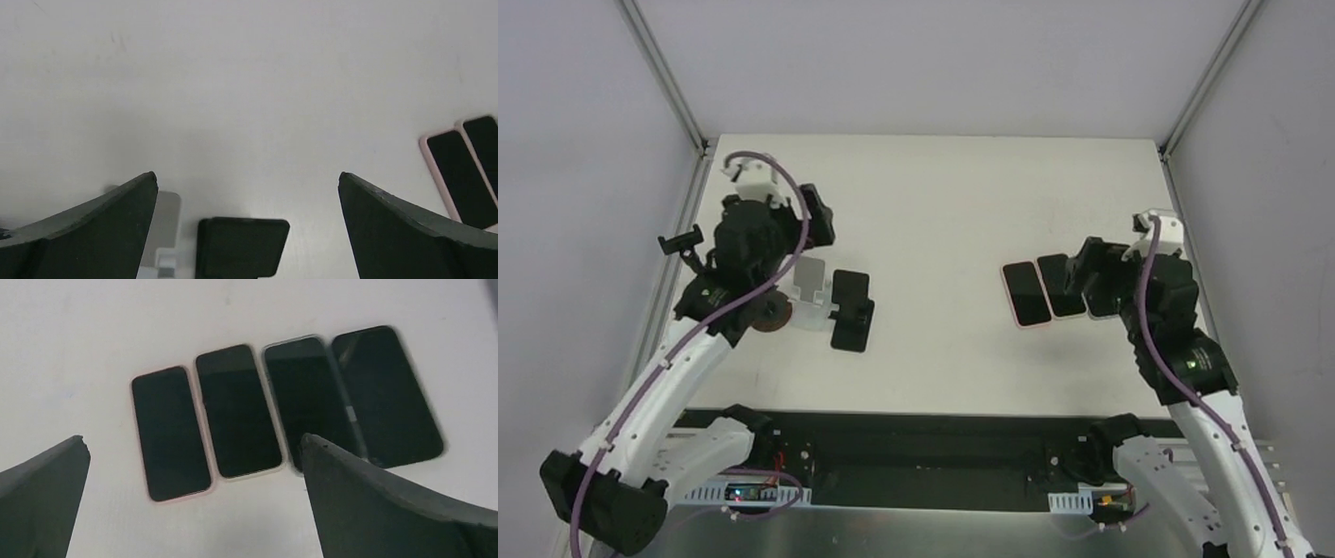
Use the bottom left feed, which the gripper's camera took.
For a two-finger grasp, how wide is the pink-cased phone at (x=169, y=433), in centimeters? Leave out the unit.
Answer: 6.7
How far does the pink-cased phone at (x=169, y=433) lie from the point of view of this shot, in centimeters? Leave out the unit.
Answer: 40.4
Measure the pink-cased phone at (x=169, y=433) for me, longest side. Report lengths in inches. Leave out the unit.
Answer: 5.7
